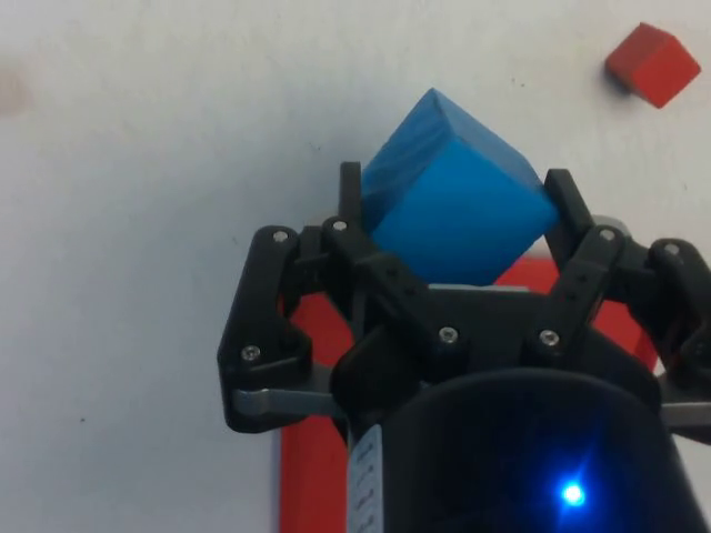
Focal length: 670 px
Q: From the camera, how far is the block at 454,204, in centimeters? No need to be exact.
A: Roughly 19 cm.
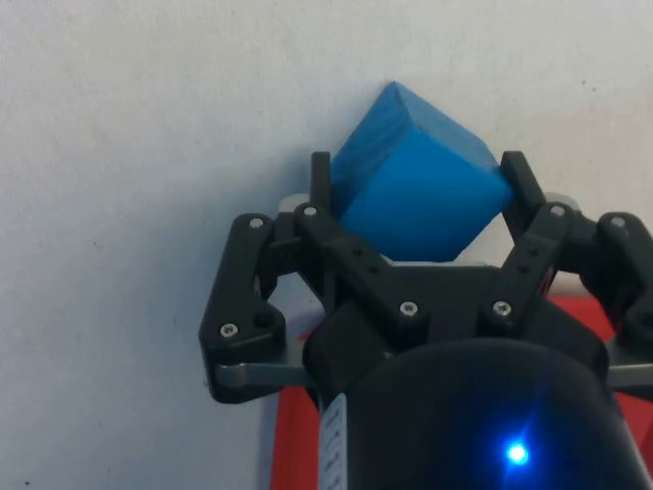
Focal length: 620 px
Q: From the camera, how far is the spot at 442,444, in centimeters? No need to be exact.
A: Roughly 10 cm.
